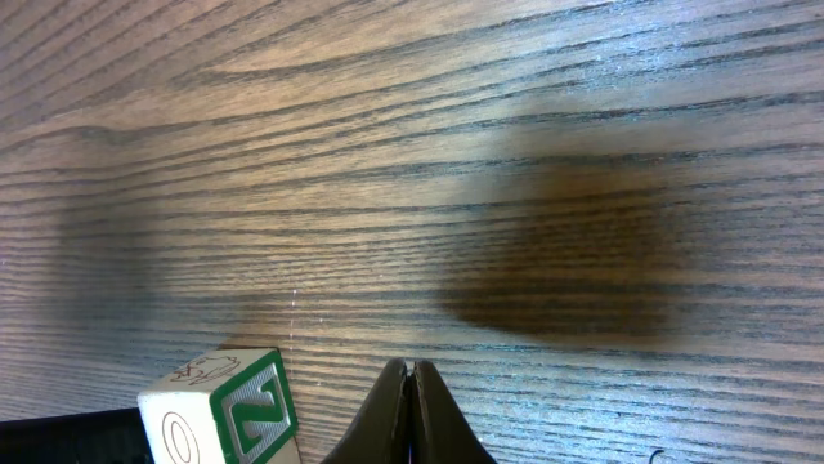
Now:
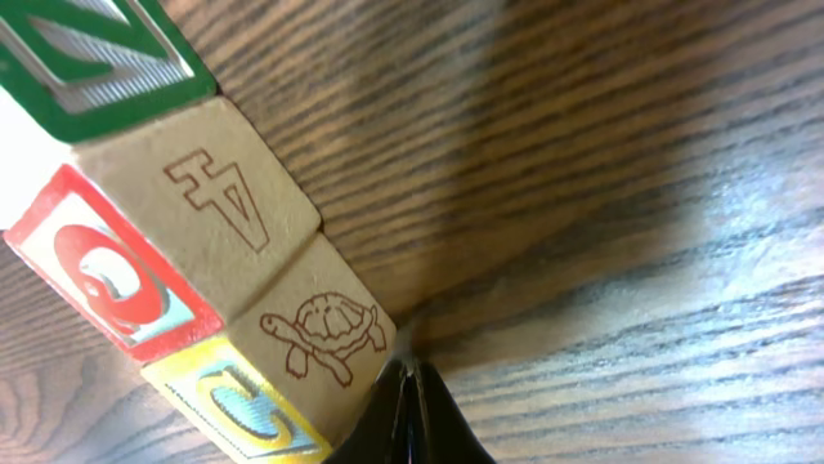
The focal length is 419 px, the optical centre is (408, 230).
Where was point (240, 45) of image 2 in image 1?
[325, 418]
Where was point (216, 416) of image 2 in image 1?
out of view
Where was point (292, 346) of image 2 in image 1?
out of view
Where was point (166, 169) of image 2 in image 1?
out of view
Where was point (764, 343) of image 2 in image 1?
out of view
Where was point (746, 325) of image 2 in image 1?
out of view
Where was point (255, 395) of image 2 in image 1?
out of view
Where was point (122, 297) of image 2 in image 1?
out of view
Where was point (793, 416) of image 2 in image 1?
out of view
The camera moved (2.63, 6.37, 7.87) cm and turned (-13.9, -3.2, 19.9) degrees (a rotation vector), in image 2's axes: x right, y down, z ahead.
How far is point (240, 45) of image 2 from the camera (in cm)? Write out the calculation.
Same point in image 1: (325, 418)
Lens distortion: small
With the camera's turn undone = (325, 418) rotated by (13.9, 3.2, -19.9) degrees = (401, 318)
Disparity in y = 318 − 45 = 273 px
Pixels from centre = 318 − 230 = 88 px
Depth = (focal length × move down − pixels from centre × move ahead) ÷ disparity = (419 × 6.37 − 88 × 7.87) ÷ 273 = (2669.03 − 692.56) ÷ 273 = 1976.47 ÷ 273 = 7.2 cm
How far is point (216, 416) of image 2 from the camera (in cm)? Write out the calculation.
Same point in image 1: out of view, so can't triangulate
Depth by eye ≈ 7.8 cm
